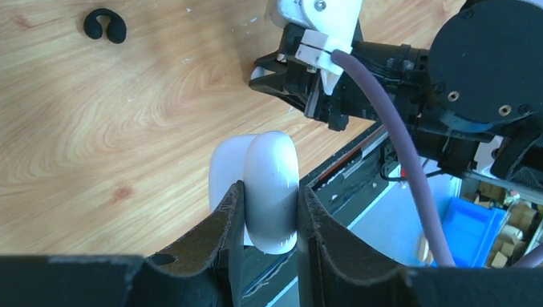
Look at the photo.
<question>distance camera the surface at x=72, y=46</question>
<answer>~235 mm.</answer>
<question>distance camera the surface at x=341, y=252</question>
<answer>~80 mm.</answer>
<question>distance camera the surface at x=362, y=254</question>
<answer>~78 mm.</answer>
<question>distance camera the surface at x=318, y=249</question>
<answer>~87 mm.</answer>
